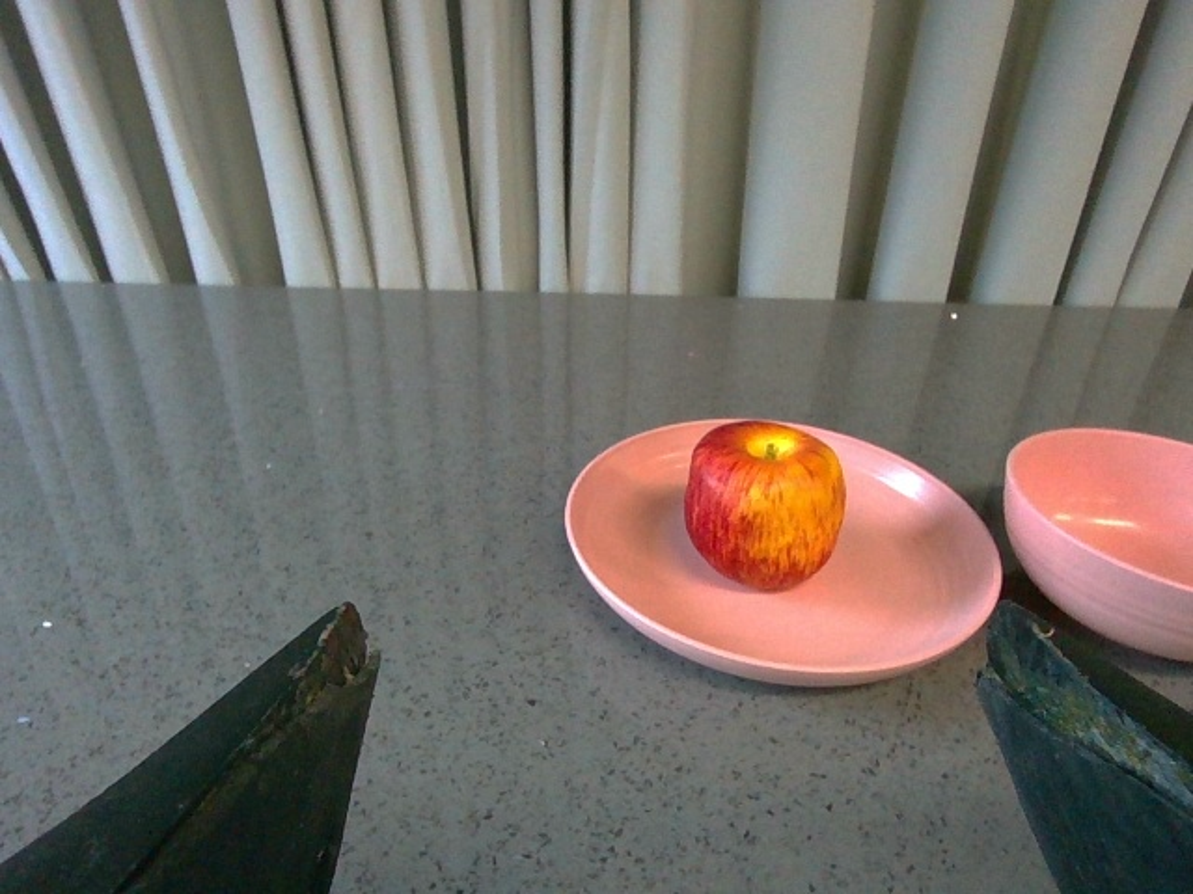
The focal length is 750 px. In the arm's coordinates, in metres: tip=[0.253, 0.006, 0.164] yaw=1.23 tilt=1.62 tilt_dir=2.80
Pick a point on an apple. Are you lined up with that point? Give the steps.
Apple: pixel (765, 505)
Going straight down, the gripper lands: below the picture
Offset right in the picture ≈ 0.063 m
Offset up in the picture ≈ 0.173 m
Picture right, in the arm's axes = (cos(yaw), sin(yaw)) = (cos(1.23), sin(1.23)) = (0.334, 0.942)
Picture up, in the arm's axes = (-sin(yaw), cos(yaw)) = (-0.942, 0.334)
Move = offset right × picture right + offset up × picture up = 0.063 × (0.334, 0.942) + 0.173 × (-0.942, 0.334) = (-0.142, 0.117) m
New position = tip + move = (0.253, 0.006) + (-0.142, 0.117) = (0.111, 0.123) m
Distance to move = √((-0.142)² + 0.117²) = 0.184 m
Lined up (within 0.02 m)? 0.184 ≥ 0.02, so no
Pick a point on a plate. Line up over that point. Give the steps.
Plate: pixel (895, 587)
Going straight down, the gripper lands: below the picture
Offset right in the picture ≈ 0.132 m
Offset up in the picture ≈ 0.188 m
Picture right, in the arm's axes = (cos(yaw), sin(yaw)) = (cos(1.23), sin(1.23)) = (0.334, 0.942)
Picture up, in the arm's axes = (-sin(yaw), cos(yaw)) = (-0.942, 0.334)
Move = offset right × picture right + offset up × picture up = 0.132 × (0.334, 0.942) + 0.188 × (-0.942, 0.334) = (-0.133, 0.187) m
New position = tip + move = (0.253, 0.006) + (-0.133, 0.187) = (0.120, 0.193) m
Distance to move = √((-0.133)² + 0.187²) = 0.229 m
Lined up already (within 0.02 m)? 0.229 ≥ 0.02, so no
